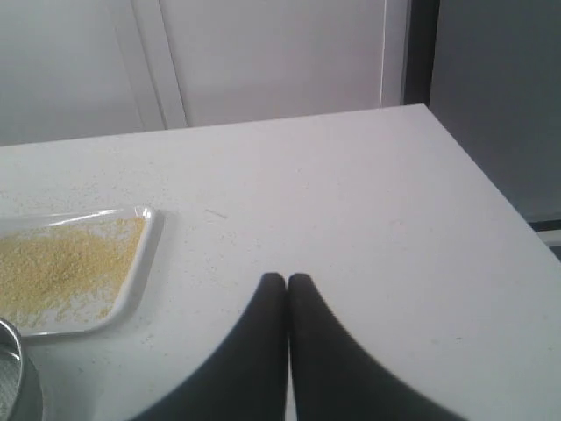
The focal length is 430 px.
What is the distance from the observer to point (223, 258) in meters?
0.468

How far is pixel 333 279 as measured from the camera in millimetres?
431

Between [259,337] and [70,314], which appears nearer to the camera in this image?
[259,337]

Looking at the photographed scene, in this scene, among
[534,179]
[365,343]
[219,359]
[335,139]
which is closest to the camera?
[219,359]

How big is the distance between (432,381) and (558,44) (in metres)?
0.902

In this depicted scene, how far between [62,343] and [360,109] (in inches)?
29.97

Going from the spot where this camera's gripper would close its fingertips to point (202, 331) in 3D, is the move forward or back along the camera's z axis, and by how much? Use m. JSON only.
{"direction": "forward", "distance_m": 0.267}

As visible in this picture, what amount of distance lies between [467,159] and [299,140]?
24.6 centimetres

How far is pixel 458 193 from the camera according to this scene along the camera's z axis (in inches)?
21.19

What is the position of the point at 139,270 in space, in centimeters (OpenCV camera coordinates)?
(-14.7, 8.2, 45.6)

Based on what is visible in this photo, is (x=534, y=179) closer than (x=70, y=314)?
No

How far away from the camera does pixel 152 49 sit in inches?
34.63

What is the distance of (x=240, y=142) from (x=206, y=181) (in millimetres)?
118

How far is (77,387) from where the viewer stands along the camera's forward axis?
348mm

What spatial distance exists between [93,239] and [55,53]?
1.819 feet

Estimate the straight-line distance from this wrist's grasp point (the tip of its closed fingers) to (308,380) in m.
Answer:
0.049

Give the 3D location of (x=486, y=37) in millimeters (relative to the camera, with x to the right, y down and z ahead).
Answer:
(436, -327, 918)

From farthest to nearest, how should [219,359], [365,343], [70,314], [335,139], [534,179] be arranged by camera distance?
[534,179]
[335,139]
[70,314]
[365,343]
[219,359]

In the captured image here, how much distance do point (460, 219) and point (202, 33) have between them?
24.57 inches

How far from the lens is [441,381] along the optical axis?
0.335 m

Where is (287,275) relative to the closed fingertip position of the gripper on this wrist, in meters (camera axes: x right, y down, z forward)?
(0.008, 0.052, 0.319)

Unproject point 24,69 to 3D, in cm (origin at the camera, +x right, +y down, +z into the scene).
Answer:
(-52.1, -25.2, 89.3)

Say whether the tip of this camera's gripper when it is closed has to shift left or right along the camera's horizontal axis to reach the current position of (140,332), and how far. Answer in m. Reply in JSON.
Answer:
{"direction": "left", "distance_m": 0.124}

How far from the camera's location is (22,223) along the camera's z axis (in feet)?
1.765

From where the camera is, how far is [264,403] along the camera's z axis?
65 millimetres

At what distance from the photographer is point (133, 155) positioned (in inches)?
26.87

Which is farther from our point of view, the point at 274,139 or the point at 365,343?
the point at 274,139
